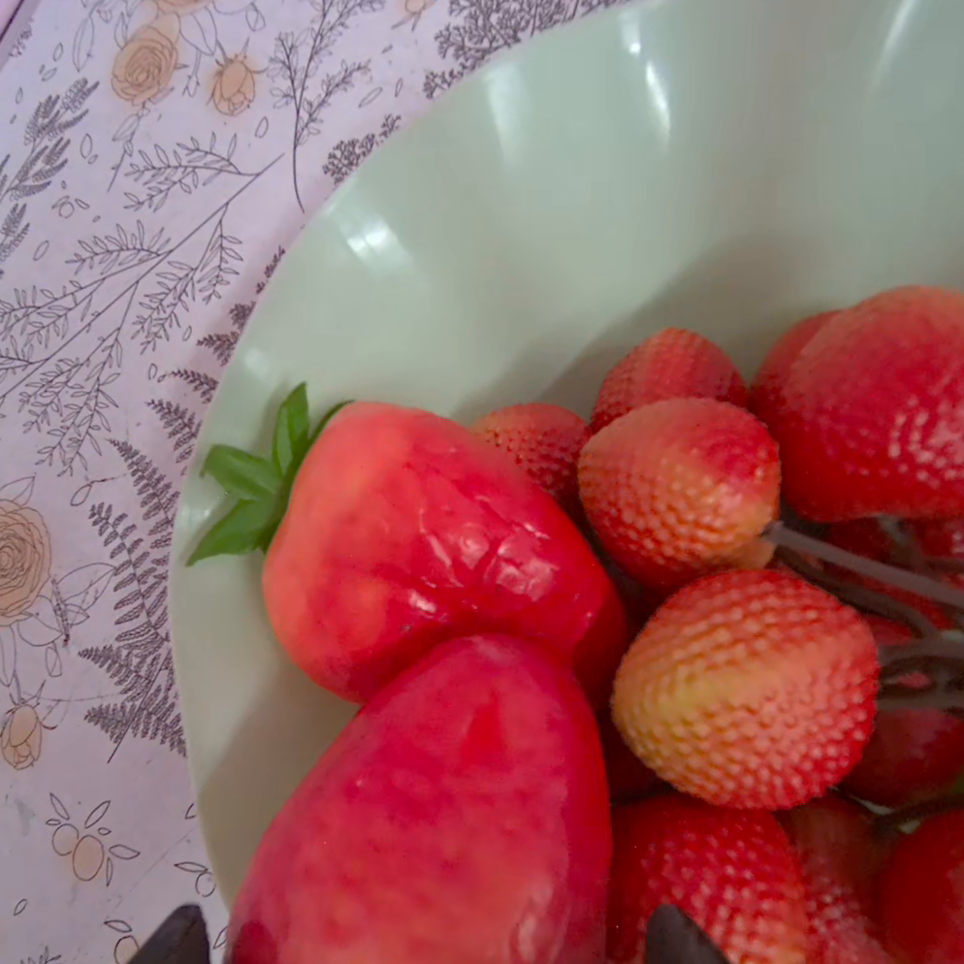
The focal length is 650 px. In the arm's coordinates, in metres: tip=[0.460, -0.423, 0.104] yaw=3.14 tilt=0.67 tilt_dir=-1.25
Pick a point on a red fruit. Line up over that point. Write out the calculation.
Red fruit: pixel (417, 933)
Going straight down, the gripper lands at: (429, 940)
Error right in the picture ~ 0.002 m
Error up in the picture ~ 0.005 m
Picture right, in the arm's axes = (cos(yaw), sin(yaw)) = (cos(3.14), sin(3.14)) = (-1.000, 0.002)
Picture up, in the arm's axes = (-sin(yaw), cos(yaw)) = (-0.002, -1.000)
Move = error right * picture right + error up * picture up = 0.002 * (-1.000, 0.002) + 0.005 * (-0.002, -1.000) = (-0.002, -0.005) m
Goal = tip + move = (0.460, -0.423) + (-0.002, -0.005) = (0.458, -0.428) m
Length of the move = sqrt((-0.002)**2 + (-0.005)**2) = 0.005 m
Lined up already (within 0.02 m)? 0.005 < 0.02, so yes
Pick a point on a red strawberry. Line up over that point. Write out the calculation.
Red strawberry: pixel (909, 400)
Going straight down, the gripper lands at: (429, 940)
Error right in the picture ~ 0.076 m
Error up in the picture ~ 0.075 m
Picture right, in the arm's axes = (cos(yaw), sin(yaw)) = (cos(3.14), sin(3.14)) = (-1.000, 0.002)
Picture up, in the arm's axes = (-sin(yaw), cos(yaw)) = (-0.002, -1.000)
Move = error right * picture right + error up * picture up = 0.076 * (-1.000, 0.002) + 0.075 * (-0.002, -1.000) = (-0.076, -0.075) m
Goal = tip + move = (0.460, -0.423) + (-0.076, -0.075) = (0.384, -0.498) m
Length of the move = sqrt((-0.076)**2 + (-0.075)**2) = 0.107 m
Lined up already (within 0.02 m)? 0.107 >= 0.02, so no
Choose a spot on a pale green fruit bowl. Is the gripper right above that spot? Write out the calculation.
Pale green fruit bowl: pixel (754, 148)
Going straight down, the gripper lands at: (429, 940)
Error right in the picture ~ 0.061 m
Error up in the picture ~ 0.134 m
Picture right, in the arm's axes = (cos(yaw), sin(yaw)) = (cos(3.14), sin(3.14)) = (-1.000, 0.002)
Picture up, in the arm's axes = (-sin(yaw), cos(yaw)) = (-0.002, -1.000)
Move = error right * picture right + error up * picture up = 0.061 * (-1.000, 0.002) + 0.134 * (-0.002, -1.000) = (-0.061, -0.134) m
Goal = tip + move = (0.460, -0.423) + (-0.061, -0.134) = (0.399, -0.557) m
Length of the move = sqrt((-0.061)**2 + (-0.134)**2) = 0.147 m
Lined up (within 0.02 m)? 0.147 >= 0.02, so no
